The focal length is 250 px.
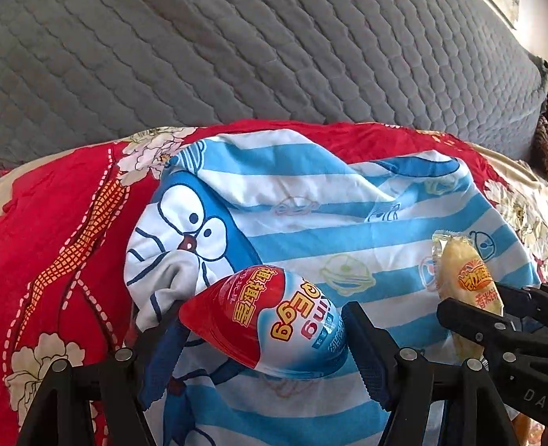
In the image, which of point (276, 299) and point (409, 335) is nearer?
point (276, 299)

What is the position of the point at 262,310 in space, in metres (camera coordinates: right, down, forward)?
(-0.004, 0.032, 0.087)

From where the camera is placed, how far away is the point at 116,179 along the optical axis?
0.218 metres

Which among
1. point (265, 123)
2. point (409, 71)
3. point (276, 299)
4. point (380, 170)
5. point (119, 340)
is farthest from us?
point (409, 71)

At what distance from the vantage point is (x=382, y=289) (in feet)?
0.518

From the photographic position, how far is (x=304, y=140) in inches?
6.44

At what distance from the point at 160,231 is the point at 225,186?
53mm

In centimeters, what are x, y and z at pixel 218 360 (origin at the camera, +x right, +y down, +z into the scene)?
(-3.2, 7.7, 12.1)

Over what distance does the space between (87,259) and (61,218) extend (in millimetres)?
69

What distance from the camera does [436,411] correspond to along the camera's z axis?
3.66 inches

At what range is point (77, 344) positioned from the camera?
4.17 inches

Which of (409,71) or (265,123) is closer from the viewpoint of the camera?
(265,123)

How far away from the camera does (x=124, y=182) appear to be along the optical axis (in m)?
0.216

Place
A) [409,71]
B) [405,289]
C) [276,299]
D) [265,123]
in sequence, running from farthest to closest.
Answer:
[409,71], [265,123], [405,289], [276,299]

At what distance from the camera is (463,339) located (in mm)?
106

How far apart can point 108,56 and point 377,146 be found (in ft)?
1.385

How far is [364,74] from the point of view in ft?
1.250

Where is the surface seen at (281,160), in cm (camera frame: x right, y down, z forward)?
(0.5, -4.3, 16.5)

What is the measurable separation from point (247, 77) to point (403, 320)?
1.256 feet

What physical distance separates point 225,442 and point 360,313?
3.63 inches

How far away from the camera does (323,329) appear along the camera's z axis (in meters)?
0.087

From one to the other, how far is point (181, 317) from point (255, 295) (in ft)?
0.117

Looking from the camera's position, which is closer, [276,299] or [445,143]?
[276,299]
